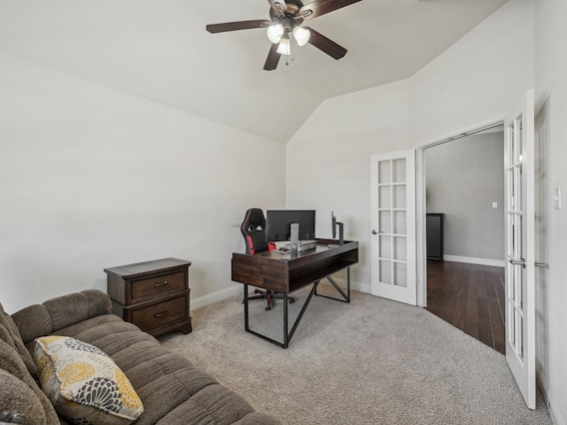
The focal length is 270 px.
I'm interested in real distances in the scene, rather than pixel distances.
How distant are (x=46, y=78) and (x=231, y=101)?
1816mm

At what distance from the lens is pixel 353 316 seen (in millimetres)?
3152

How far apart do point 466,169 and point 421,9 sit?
14.2 ft

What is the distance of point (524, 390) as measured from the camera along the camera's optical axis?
1.77 m

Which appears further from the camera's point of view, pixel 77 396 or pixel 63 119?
pixel 63 119

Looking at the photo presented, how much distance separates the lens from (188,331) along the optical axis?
9.07ft

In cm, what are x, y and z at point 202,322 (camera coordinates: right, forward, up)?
(-92, 303, -125)

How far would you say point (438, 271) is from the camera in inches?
199

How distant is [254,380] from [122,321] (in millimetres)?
1065

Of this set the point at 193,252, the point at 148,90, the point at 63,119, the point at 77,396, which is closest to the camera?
the point at 77,396

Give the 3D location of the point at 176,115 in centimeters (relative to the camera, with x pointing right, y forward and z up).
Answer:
(-129, 324, 118)

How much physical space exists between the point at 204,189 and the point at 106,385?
280 centimetres

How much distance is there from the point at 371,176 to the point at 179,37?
9.39 ft

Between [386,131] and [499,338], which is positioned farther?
[386,131]

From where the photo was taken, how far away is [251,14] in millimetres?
2402

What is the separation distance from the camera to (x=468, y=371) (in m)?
2.10

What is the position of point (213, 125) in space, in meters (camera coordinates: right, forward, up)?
(-0.96, 3.65, 1.19)

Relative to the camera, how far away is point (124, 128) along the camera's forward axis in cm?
280

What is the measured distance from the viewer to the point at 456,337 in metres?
2.63

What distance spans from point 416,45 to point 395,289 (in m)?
2.98

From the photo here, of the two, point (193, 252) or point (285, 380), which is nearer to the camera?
point (285, 380)

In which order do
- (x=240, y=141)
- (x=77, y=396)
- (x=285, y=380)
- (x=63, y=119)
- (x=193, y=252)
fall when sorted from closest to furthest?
(x=77, y=396) → (x=285, y=380) → (x=63, y=119) → (x=193, y=252) → (x=240, y=141)

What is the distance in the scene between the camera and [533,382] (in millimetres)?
1683
